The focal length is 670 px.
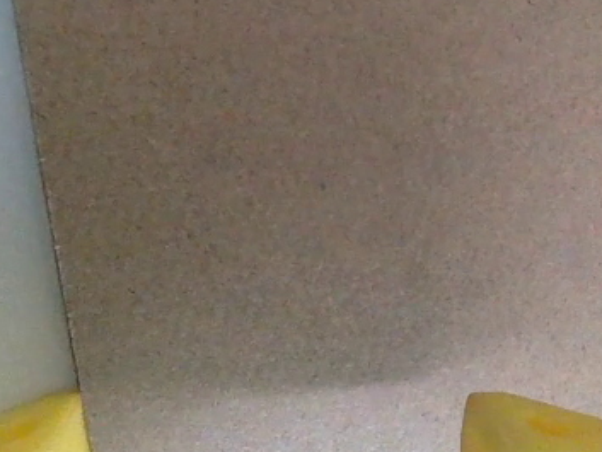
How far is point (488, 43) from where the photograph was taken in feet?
0.313

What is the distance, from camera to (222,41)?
9.0cm

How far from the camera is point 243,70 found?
0.092m

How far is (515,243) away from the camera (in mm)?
106

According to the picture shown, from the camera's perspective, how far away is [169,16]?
88mm

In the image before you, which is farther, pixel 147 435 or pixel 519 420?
pixel 147 435

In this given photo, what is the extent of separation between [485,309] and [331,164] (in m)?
0.035

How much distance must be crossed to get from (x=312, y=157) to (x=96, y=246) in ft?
0.111

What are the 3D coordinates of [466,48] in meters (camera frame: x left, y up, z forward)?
(-0.024, 0.026, 0.095)

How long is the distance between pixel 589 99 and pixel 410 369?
0.050 metres

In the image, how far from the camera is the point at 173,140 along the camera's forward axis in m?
0.093

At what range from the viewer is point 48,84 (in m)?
0.088

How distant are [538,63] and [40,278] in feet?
0.261

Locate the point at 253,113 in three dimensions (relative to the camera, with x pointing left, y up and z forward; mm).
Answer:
(7, 16, 94)

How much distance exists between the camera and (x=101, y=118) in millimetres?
91

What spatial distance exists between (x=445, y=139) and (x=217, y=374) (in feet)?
0.163

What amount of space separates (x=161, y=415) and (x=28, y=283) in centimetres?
2.8

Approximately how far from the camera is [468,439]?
0.312ft

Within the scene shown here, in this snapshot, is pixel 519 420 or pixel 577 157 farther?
pixel 577 157

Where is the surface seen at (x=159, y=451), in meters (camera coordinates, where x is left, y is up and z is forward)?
(0.022, -0.035, 0.105)
